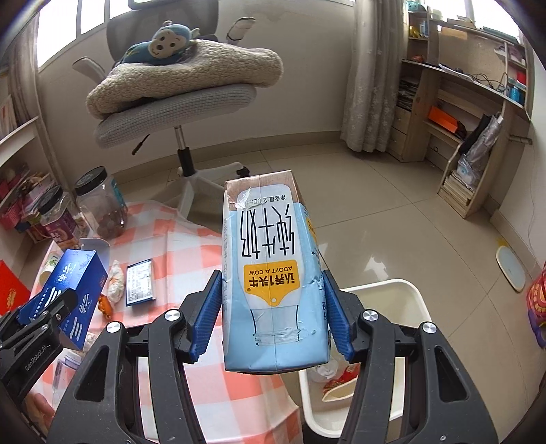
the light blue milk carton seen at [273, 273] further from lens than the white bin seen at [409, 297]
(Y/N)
N.
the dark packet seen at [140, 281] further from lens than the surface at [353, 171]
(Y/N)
N.
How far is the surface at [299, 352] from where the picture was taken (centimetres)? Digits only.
8.1
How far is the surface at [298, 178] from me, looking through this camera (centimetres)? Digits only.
105.0
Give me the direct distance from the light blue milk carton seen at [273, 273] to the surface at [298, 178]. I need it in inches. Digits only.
38.9
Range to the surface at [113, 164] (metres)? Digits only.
1.044
